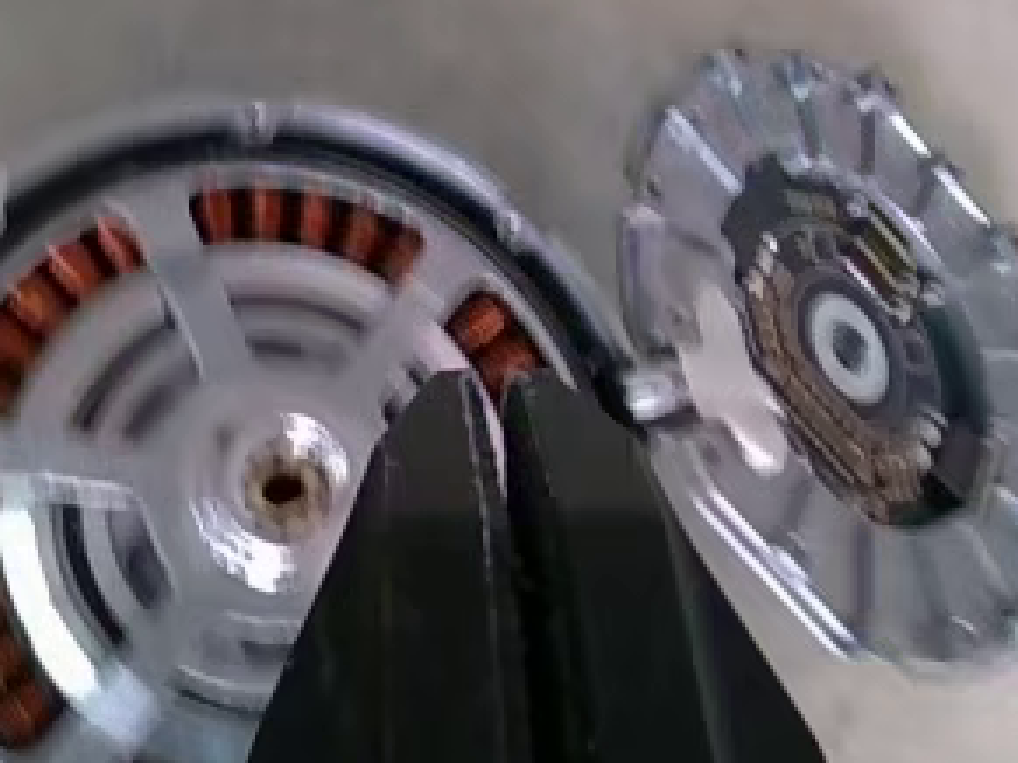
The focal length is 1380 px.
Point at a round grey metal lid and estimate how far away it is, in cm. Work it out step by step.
Location: (851, 383)
Edges: (761, 57), (922, 662)
Span in pixels = √((922 - 761)² + (662 - 57)²) = 626 px
Real span ≈ 8.4 cm
Distance = focal length · real span / span in pixels = 1380 · 8.4 / 626 = 18.5 cm
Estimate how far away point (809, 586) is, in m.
0.159
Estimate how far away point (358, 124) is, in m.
0.160
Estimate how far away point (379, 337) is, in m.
0.149
